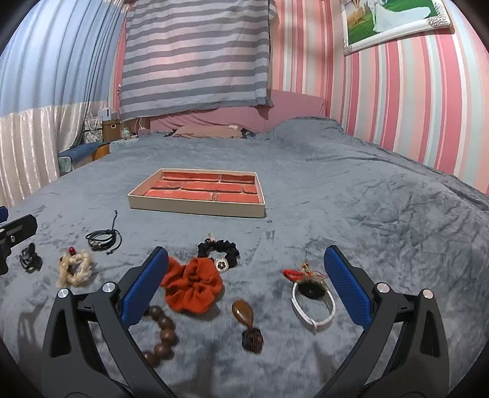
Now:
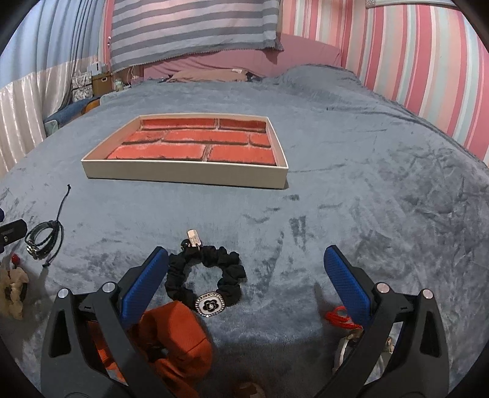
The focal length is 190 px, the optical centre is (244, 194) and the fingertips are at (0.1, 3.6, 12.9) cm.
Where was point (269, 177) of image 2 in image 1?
[254, 210]
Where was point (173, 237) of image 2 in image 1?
[199, 239]
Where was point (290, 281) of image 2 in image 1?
[263, 257]
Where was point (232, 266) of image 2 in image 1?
[232, 248]
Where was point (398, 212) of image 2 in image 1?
[345, 226]
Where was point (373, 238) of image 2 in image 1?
[320, 240]
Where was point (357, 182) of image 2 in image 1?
[315, 210]
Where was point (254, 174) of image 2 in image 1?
[245, 209]
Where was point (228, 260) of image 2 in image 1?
[230, 246]
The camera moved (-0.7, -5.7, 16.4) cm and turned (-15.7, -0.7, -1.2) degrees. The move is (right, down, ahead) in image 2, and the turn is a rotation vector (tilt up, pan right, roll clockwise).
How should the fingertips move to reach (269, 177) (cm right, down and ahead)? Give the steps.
Same point in image 1: (254, 210)
Lens distortion: small
Without the rotation = (254, 210) rotated by (15.7, 0.7, 1.2) degrees = (257, 158)
Shift in y = 158 − 177 = -19 px
Pixels from centre = 158 − 194 = -36 px
Depth = (focal length × move down − pixels from centre × move ahead) / shift = (190 × (-5.7) − (-36) × 16.4) / (-19) = (-1083 − (-590.4)) / (-19) = -492.6 / (-19) = 25.9 cm
Right of the camera = (x − centre x) × depth / focal length = (269 − 244) × 25.9 / 190 = 3.4 cm
Down from the camera = (y − centre y) × depth / focal length = (177 − 194) × 25.9 / 190 = -2.3 cm
Offset = (right, down, depth) − fingertips = (3.4, -2.3, 25.9) − (0.1, 3.6, 12.9) = (3.3, -5.9, 13.0) cm
Would the fingertips close on that exact spot? no
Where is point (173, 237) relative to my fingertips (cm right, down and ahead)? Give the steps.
Same point in image 1: (199, 239)
Lens distortion: small
Without the rotation = (199, 239) rotated by (15.7, 0.7, 1.2) degrees = (202, 185)
Shift in y = 185 − 237 = -52 px
Pixels from centre = 185 − 194 = -9 px
Depth = (focal length × move down − pixels from centre × move ahead) / shift = (190 × (-5.7) − (-9) × 16.4) / (-52) = (-1083 − (-147.6)) / (-52) = -935.4 / (-52) = 18.0 cm
Right of the camera ≈ -7.2 cm
Down from the camera ≈ 4.3 cm
Offset = (right, down, depth) − fingertips = (-7.2, 4.3, 18.0) − (0.1, 3.6, 12.9) = (-7.3, 0.7, 5.1) cm
Would the fingertips close on that exact spot? no
